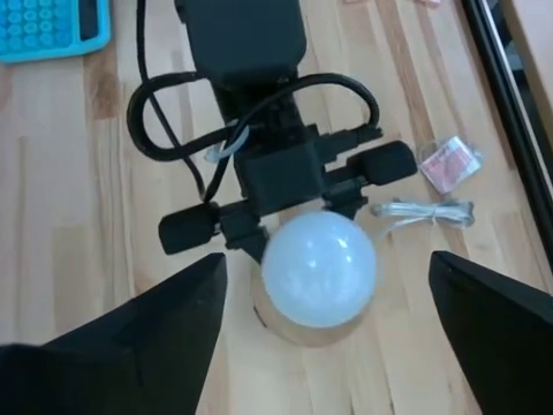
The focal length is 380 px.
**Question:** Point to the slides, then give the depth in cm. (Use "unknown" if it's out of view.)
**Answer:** unknown

